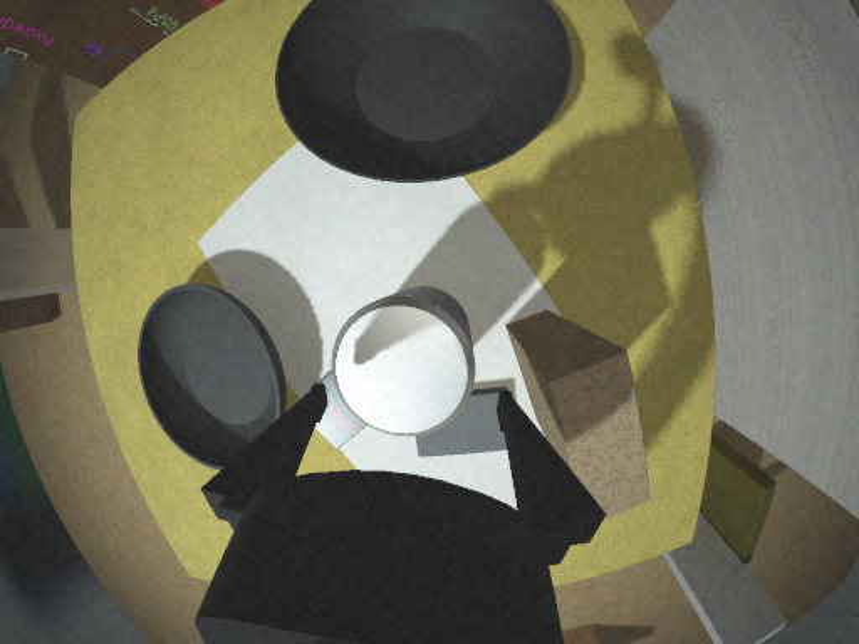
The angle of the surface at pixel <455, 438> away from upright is 90°.
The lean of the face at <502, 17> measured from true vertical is 44°.
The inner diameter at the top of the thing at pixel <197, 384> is 16.3 cm.
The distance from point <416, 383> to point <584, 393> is 8.0 cm.
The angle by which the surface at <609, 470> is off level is 0°.
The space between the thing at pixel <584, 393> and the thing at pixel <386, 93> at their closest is 10.5 cm.
